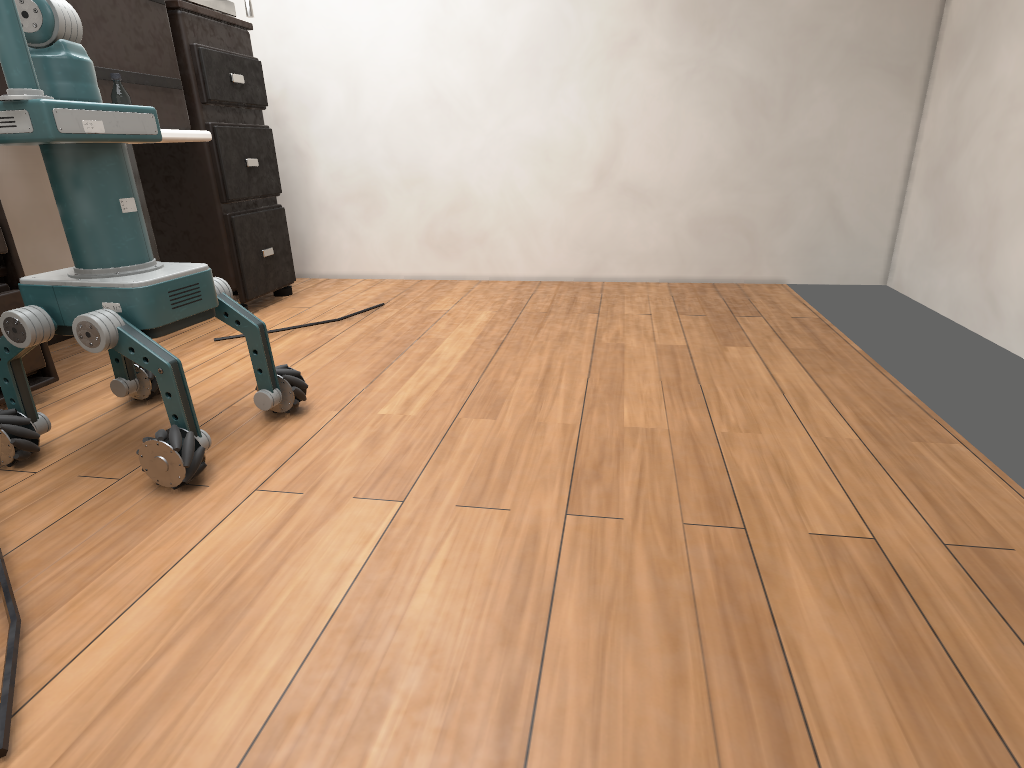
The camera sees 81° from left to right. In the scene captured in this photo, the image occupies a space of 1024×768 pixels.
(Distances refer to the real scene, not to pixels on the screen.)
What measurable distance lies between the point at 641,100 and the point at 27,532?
3.009 m

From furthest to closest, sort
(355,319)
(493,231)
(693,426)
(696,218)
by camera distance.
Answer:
(493,231) → (696,218) → (355,319) → (693,426)

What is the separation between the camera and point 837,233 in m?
3.096

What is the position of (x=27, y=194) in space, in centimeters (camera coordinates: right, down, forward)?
(-194.2, -76.0, 238.5)

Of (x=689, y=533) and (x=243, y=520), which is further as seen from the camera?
(x=243, y=520)

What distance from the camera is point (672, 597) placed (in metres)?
1.018

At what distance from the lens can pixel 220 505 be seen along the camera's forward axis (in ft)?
4.338

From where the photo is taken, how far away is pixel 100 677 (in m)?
0.891

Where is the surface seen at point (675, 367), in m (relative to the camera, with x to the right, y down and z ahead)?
(0.568, -0.057, 2.066)

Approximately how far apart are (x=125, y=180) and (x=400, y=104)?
2.121m

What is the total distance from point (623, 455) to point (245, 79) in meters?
2.536

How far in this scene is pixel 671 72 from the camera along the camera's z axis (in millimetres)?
2960

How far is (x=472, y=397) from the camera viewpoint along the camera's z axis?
1862mm

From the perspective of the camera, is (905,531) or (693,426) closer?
(905,531)

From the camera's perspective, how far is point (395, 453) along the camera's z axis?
1.529 m

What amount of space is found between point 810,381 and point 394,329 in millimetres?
1639

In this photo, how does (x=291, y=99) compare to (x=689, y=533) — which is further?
(x=291, y=99)

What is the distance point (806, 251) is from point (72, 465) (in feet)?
10.727

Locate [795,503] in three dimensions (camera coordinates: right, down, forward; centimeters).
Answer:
(60.7, 25.6, 127.3)

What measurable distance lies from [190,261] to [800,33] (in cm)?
307.3

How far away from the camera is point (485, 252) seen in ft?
11.339

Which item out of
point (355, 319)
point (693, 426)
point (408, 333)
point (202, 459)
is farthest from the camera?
point (355, 319)

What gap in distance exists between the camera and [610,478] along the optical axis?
4.553 ft
